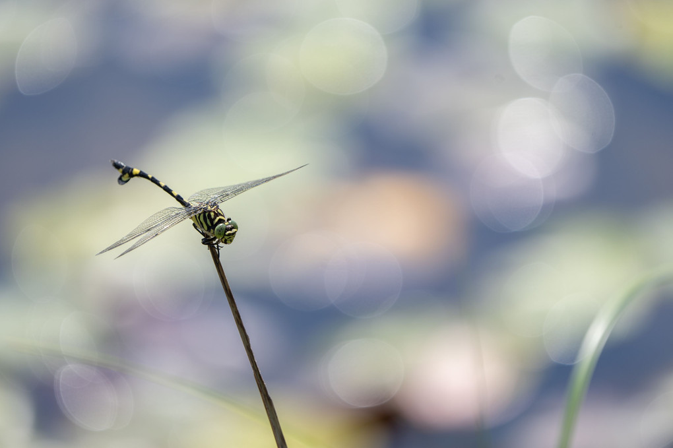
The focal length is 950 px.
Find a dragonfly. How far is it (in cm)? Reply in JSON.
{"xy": [189, 210], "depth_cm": 31.7}
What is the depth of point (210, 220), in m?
0.319
